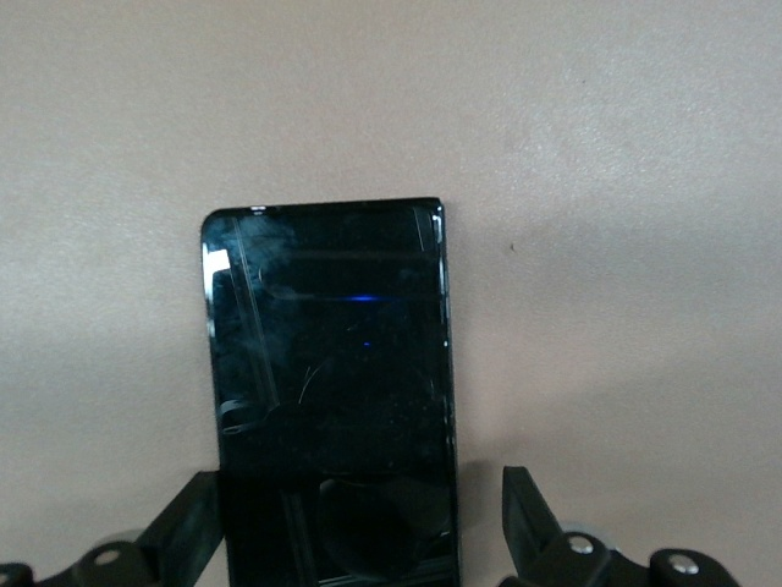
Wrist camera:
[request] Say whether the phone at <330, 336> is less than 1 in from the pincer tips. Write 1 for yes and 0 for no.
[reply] 0
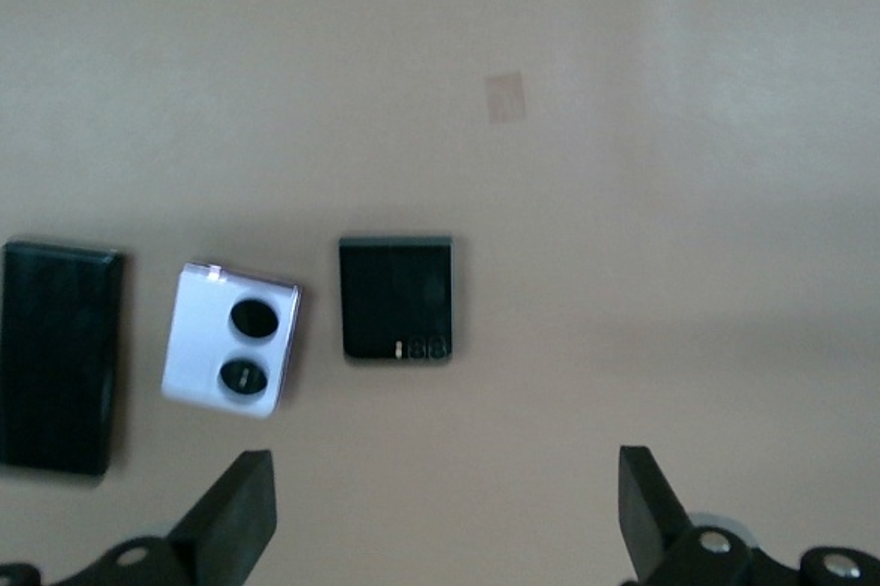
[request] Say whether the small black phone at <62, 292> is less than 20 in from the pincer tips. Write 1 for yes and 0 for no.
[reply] 1
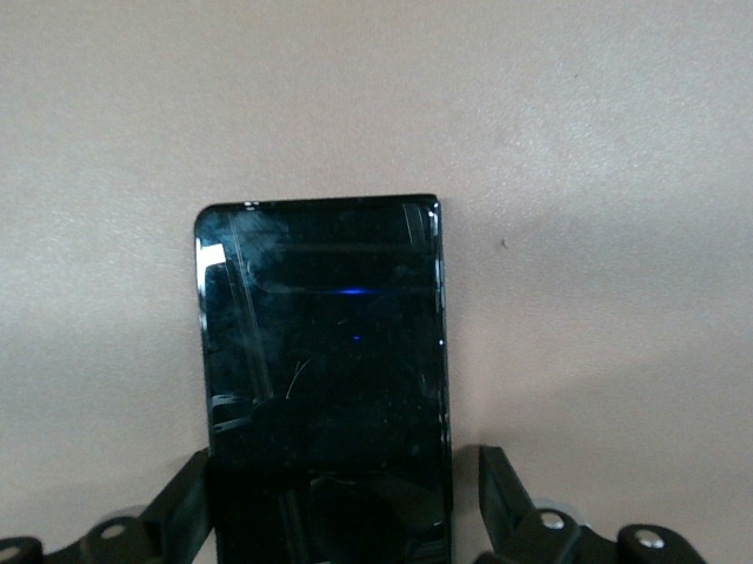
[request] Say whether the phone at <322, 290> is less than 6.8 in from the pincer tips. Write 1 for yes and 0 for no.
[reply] 1
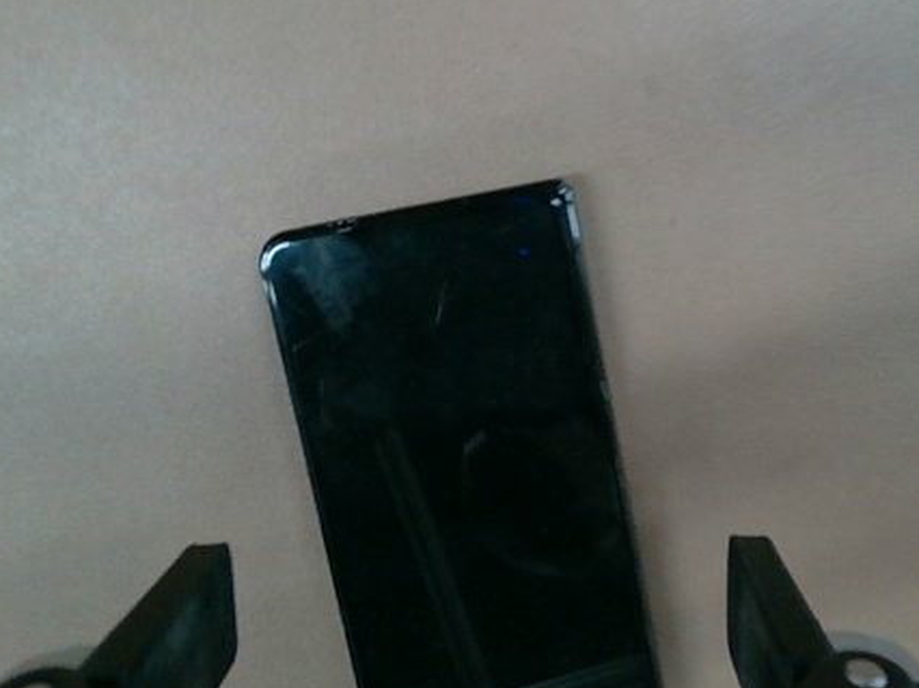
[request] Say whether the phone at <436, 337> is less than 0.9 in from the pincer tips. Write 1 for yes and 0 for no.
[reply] 0
